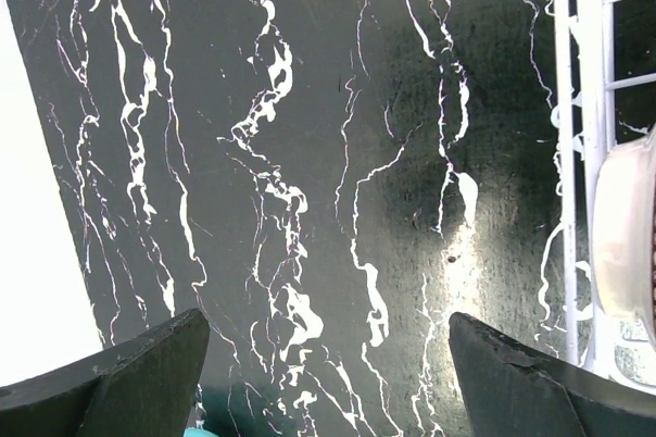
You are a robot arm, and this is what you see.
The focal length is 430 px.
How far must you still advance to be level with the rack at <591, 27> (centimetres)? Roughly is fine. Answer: 10 cm
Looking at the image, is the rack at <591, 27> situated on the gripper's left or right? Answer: right
